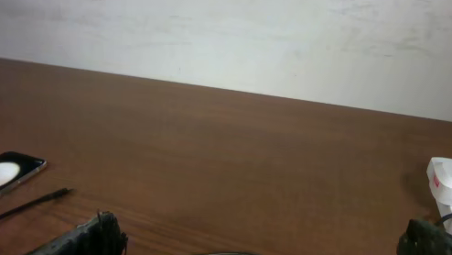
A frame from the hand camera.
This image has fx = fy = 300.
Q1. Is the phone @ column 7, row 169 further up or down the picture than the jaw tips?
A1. Up.

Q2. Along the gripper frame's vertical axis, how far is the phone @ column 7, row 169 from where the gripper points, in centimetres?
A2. Down 14.5 cm.

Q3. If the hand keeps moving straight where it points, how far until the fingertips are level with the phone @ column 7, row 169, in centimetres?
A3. 24.8 cm.

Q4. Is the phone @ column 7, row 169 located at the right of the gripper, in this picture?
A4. No.

